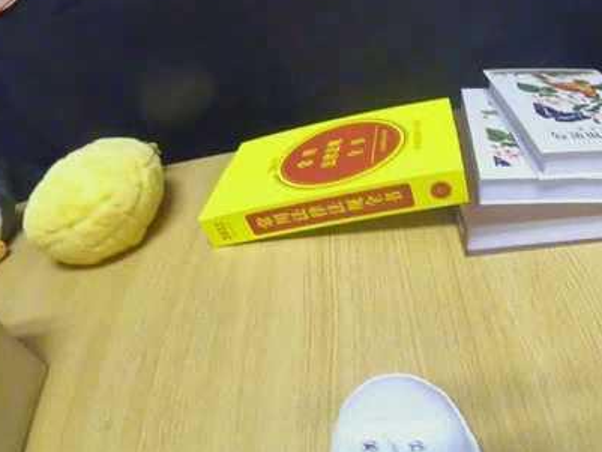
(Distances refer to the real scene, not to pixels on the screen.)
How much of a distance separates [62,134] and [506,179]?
755 mm

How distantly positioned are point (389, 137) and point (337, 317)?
0.229 metres

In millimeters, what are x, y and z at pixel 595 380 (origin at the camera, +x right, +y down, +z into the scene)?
(196, 118, 273)

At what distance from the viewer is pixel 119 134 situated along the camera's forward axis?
79.0 cm

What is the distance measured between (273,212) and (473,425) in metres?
0.283

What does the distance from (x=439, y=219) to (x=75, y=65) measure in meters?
0.652

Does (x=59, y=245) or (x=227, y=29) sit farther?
(x=227, y=29)

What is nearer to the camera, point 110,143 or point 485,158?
point 485,158

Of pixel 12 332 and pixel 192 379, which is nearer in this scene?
pixel 192 379

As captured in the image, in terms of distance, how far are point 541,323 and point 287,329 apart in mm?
200

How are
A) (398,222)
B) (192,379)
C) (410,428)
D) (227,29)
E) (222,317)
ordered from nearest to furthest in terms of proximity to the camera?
(410,428), (192,379), (222,317), (398,222), (227,29)

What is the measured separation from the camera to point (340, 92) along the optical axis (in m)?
0.692

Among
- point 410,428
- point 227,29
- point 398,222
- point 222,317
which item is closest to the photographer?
point 410,428

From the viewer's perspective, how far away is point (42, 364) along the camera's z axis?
0.410 m

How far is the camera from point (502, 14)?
0.577m

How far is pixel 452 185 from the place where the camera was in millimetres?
414

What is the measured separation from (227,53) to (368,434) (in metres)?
0.626

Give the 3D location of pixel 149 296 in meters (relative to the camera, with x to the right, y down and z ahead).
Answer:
(-0.151, 0.073, 0.465)

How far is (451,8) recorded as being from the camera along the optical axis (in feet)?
1.930

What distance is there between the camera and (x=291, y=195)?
1.513 feet

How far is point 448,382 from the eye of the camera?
1.007 ft

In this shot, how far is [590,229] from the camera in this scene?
1.283ft

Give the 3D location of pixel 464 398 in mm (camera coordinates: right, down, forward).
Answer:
(104, 130, 291)
